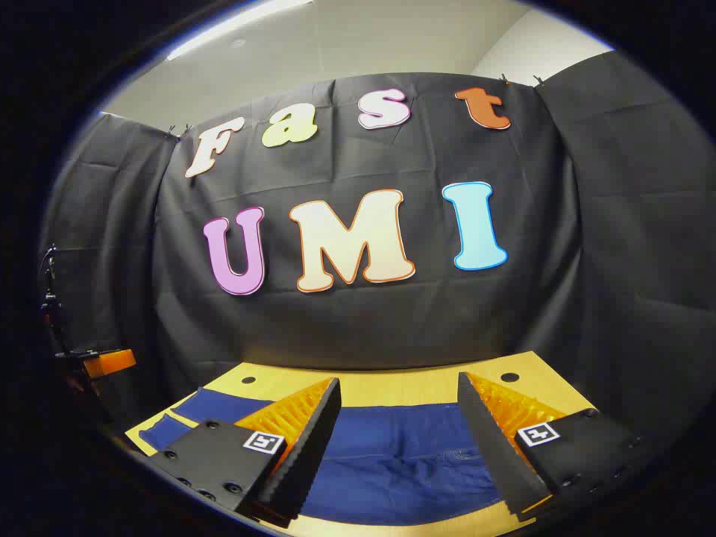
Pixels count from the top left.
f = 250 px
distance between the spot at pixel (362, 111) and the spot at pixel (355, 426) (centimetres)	116.8
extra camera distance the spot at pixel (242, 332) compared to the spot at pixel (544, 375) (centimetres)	35.1
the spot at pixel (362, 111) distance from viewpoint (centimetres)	77.8
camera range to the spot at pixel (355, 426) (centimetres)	43.1
